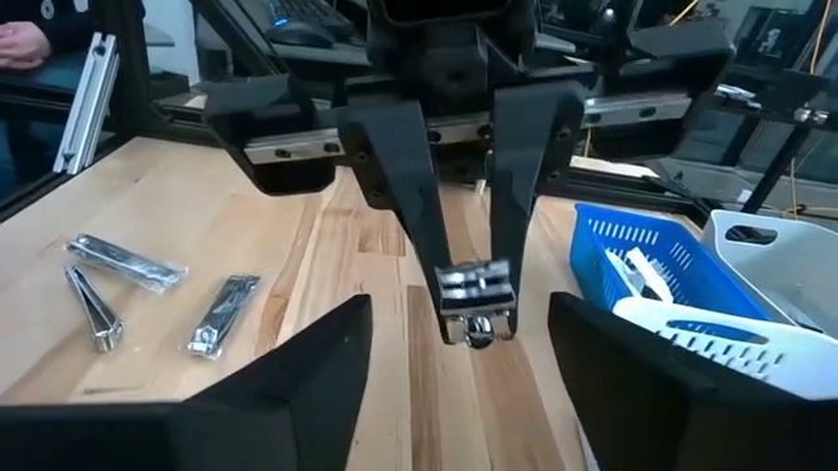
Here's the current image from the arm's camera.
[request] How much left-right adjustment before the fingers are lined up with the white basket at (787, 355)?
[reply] It's 20.3cm right.
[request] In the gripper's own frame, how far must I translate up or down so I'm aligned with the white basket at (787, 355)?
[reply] Go 9.9cm down.
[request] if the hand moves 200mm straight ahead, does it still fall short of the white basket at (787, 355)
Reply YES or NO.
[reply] NO
